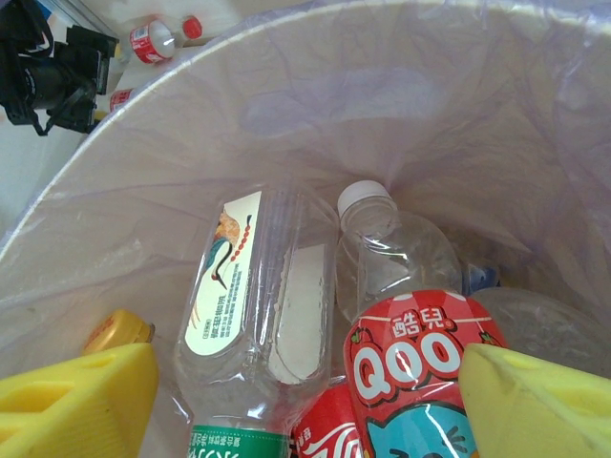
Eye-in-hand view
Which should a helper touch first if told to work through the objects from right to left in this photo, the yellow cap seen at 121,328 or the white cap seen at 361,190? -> The white cap.
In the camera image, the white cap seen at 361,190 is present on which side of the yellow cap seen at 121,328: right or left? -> Right.
